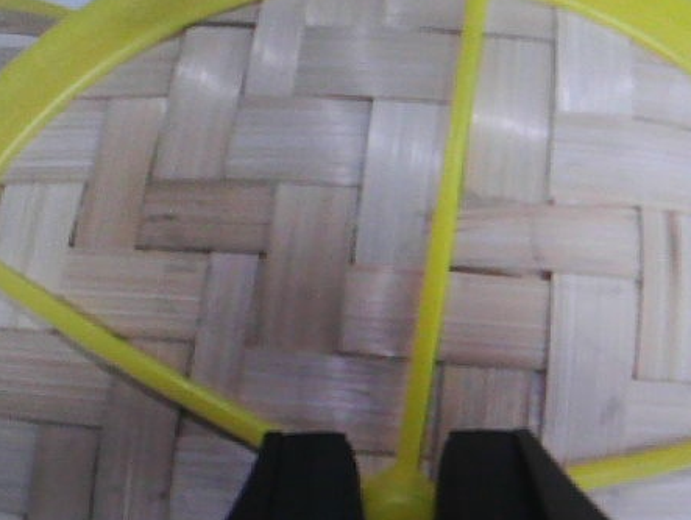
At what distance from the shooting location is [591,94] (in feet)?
0.48

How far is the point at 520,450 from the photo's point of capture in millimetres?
101

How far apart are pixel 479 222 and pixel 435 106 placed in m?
0.02

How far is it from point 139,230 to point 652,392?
0.310ft

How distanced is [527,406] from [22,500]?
8.7 centimetres

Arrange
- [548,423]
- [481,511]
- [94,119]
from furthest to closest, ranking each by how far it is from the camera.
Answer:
[94,119] > [548,423] > [481,511]

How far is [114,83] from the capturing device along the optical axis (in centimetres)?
15.2

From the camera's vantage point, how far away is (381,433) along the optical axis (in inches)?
4.97

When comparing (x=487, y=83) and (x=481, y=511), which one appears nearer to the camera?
(x=481, y=511)

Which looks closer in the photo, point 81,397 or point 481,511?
point 481,511

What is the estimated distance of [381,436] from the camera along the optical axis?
126 mm

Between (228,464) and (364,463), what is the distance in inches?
0.90

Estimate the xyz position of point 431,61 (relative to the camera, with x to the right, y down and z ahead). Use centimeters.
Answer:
(1.6, -3.7, 14.5)

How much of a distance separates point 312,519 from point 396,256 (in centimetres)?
5.5

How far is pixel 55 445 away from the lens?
13.4 centimetres

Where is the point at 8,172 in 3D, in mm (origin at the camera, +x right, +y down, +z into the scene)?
(-62, -16, 148)

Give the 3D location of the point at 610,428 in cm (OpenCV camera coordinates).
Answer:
(4.5, 2.8, 12.7)

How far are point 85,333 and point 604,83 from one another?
0.11 meters

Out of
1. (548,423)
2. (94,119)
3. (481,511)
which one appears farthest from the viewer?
(94,119)

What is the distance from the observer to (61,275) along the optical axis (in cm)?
14.0

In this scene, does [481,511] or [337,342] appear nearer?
[481,511]

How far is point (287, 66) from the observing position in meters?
0.15

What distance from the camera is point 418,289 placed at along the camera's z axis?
0.431 feet
